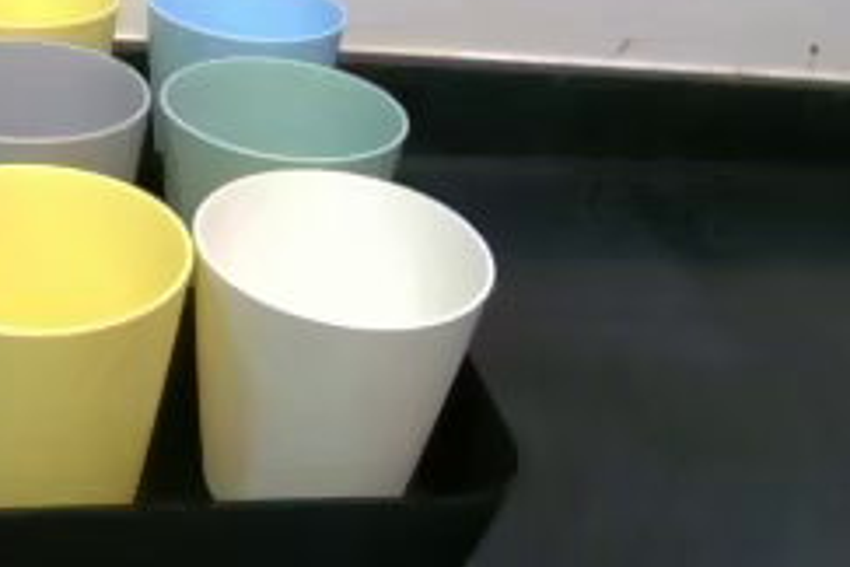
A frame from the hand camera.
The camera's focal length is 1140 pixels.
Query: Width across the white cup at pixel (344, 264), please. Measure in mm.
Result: 62 mm.
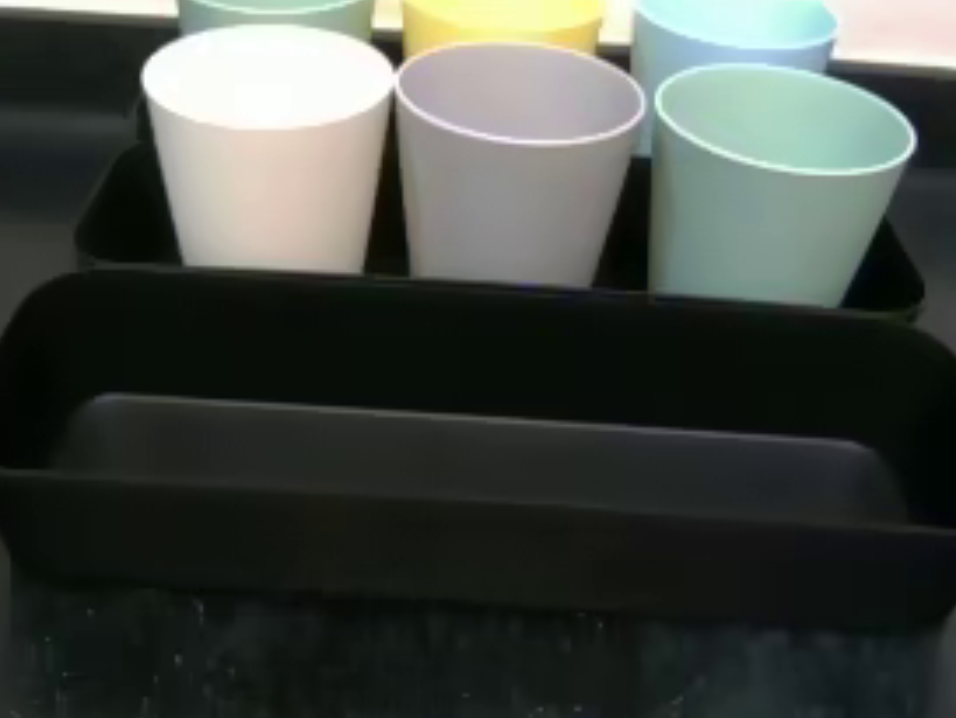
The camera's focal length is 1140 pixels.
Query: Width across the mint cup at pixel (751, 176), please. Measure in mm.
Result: 65 mm.
